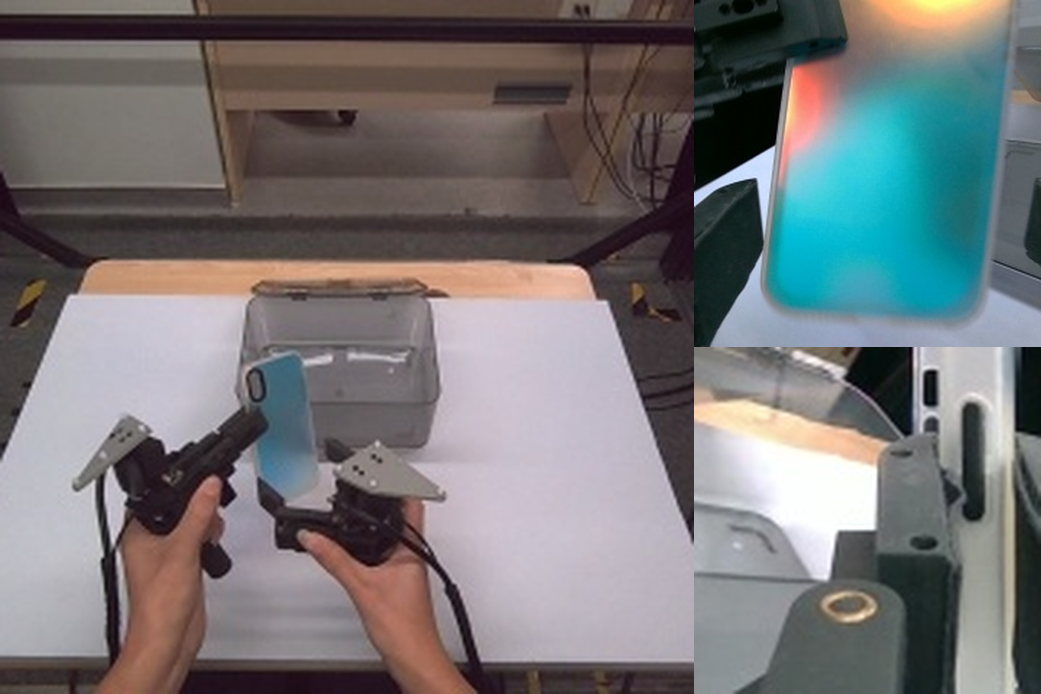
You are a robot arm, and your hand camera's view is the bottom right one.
Prompt: So is point (x=708, y=364) further from the camera than 50 cm, would you say?
A. No
B. Yes
Response: A. No

Prompt: Give me the depth of point (x=770, y=489).
A. 195.7 cm
B. 43.5 cm
C. 415.3 cm
D. 92.2 cm
Response: B. 43.5 cm

Prompt: is point (x=996, y=522) closer than 20 cm to the camera
A. No
B. Yes
Response: B. Yes

Prompt: How far do you reckon point (x=711, y=672) is from point (x=721, y=649), in centimeters?
Response: 1.0 cm

Prompt: For point (x=974, y=495) and point (x=721, y=649), whose distance to the camera is larger?
A. point (x=721, y=649)
B. point (x=974, y=495)
Response: A. point (x=721, y=649)

Prompt: Let me know the depth of point (x=711, y=672).
A. 13.6 cm
B. 22.1 cm
Response: B. 22.1 cm

